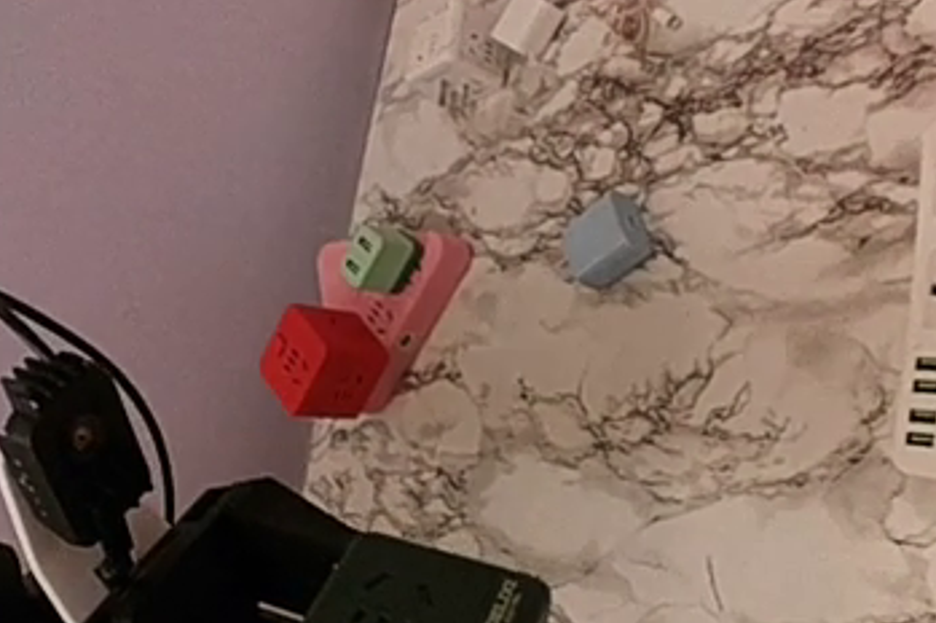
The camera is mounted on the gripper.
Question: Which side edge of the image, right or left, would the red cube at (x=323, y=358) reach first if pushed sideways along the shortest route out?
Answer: left

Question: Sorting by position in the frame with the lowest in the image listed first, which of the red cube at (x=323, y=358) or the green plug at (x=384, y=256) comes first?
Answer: the red cube

